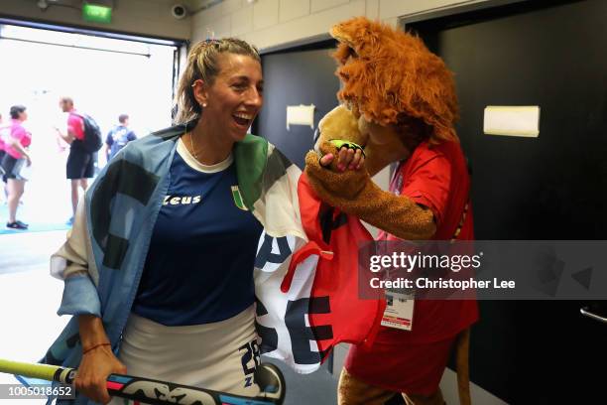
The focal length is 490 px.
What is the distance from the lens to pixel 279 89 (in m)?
3.64

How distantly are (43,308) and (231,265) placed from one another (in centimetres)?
308

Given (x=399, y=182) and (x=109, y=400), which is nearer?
(x=109, y=400)

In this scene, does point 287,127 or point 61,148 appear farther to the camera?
point 61,148

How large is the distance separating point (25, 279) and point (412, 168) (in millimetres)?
4069

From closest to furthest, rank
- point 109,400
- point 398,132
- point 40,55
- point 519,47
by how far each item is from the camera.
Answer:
point 109,400 < point 398,132 < point 519,47 < point 40,55

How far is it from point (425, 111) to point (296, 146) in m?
2.08

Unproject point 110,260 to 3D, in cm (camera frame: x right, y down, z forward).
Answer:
(-48, 14, 122)

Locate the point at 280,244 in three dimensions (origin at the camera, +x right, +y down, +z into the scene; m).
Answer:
(-0.07, 0.12, 1.40)

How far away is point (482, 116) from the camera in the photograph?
2.08 metres

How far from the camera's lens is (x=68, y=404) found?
128 cm

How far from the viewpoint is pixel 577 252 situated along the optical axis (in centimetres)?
175

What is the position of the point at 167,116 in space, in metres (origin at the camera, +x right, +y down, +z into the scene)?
(-1.51, -0.95, 5.45)

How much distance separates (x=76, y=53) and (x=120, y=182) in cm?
757

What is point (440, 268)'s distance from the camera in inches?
61.5

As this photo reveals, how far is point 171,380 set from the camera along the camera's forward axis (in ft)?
4.21

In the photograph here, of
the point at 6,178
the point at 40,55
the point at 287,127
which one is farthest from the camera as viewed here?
the point at 40,55

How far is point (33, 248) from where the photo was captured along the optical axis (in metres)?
5.33

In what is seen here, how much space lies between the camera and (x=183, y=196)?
4.10 ft

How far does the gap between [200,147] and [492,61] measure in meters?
1.33

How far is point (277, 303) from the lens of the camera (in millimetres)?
1429

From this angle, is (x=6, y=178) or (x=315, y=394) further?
(x=6, y=178)

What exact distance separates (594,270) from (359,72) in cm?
108
